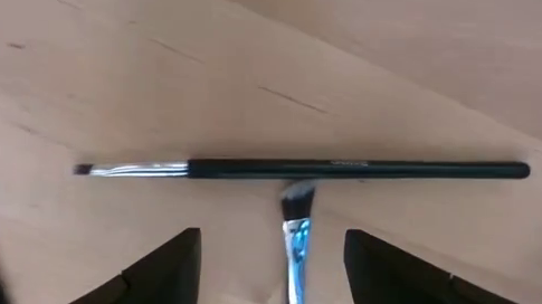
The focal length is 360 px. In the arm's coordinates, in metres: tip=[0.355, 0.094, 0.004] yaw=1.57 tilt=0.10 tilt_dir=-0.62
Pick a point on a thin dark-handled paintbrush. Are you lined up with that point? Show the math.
Thin dark-handled paintbrush: at (294, 268)
Going straight down, the gripper lands at: (277, 216)
Offset right in the picture ≈ 0.007 m
Offset up in the picture ≈ -0.021 m
Picture right, in the arm's axes = (cos(yaw), sin(yaw)) = (cos(1.57), sin(1.57)) = (0.001, 1.000)
Picture up, in the arm's axes = (-sin(yaw), cos(yaw)) = (-1.000, 0.001)
Move = offset right * picture right + offset up * picture up = 0.007 * (0.001, 1.000) + (-0.021) * (-1.000, 0.001) = (0.021, 0.007) m
Goal = tip + move = (0.355, 0.094) + (0.021, 0.007) = (0.376, 0.101) m
Distance to move = sqrt(0.021^2 + 0.007^2) = 0.022 m
Lined up (within 0.02 m)? 0.022 >= 0.02, so no
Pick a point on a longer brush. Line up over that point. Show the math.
Longer brush: at (335, 168)
Going straight down, the gripper lands at: (277, 216)
Offset right in the picture ≈ 0.017 m
Offset up in the picture ≈ 0.019 m
Picture right, in the arm's axes = (cos(yaw), sin(yaw)) = (cos(1.57), sin(1.57)) = (0.001, 1.000)
Picture up, in the arm's axes = (-sin(yaw), cos(yaw)) = (-1.000, 0.001)
Move = offset right * picture right + offset up * picture up = 0.017 * (0.001, 1.000) + 0.019 * (-1.000, 0.001) = (-0.019, 0.017) m
Goal = tip + move = (0.355, 0.094) + (-0.019, 0.017) = (0.336, 0.111) m
Distance to move = sqrt((-0.019)^2 + 0.017^2) = 0.025 m
Lined up before the move (within 0.02 m)? 0.025 >= 0.02, so no
